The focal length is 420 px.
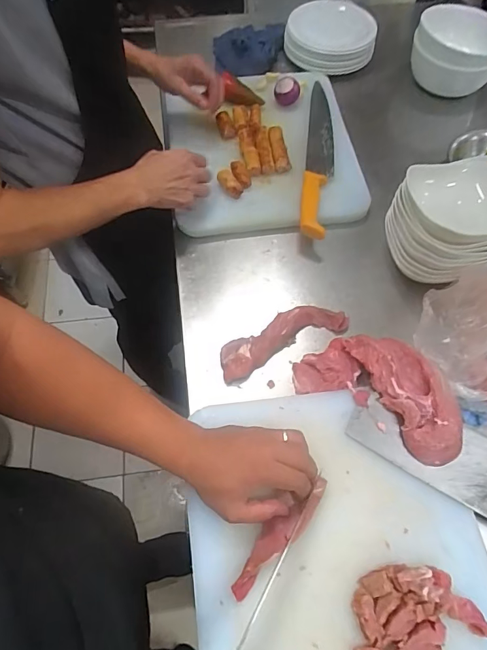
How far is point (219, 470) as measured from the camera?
45.0 cm

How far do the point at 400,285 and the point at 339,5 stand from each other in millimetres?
674

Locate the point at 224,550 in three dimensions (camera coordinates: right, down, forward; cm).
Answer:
(-2.2, 26.2, 47.1)

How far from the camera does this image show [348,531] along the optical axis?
486mm

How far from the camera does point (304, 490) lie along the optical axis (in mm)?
452

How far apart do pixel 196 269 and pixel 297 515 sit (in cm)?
41.1

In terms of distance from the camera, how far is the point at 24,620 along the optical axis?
0.245 m

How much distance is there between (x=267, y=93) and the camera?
85.9cm

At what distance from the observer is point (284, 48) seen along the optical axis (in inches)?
36.95

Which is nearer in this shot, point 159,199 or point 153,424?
point 153,424

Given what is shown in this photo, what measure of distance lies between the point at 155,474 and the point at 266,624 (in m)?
0.994

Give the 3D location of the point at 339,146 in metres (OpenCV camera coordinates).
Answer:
(0.178, -0.328, 0.780)

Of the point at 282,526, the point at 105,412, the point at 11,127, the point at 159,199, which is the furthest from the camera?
the point at 159,199

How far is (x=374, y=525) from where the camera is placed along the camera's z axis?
1.602ft

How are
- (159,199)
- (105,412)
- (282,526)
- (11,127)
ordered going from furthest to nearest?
(159,199) > (11,127) > (282,526) > (105,412)

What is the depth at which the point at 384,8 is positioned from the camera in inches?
43.27

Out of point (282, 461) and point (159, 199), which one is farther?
point (159, 199)

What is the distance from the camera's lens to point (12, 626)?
0.775 ft

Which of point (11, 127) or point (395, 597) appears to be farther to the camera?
point (11, 127)

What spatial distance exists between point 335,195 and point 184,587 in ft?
3.772

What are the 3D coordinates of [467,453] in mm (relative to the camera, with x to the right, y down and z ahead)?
(289, 166, 524)

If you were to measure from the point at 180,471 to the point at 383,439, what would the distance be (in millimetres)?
263

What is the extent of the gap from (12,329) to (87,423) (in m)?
0.117
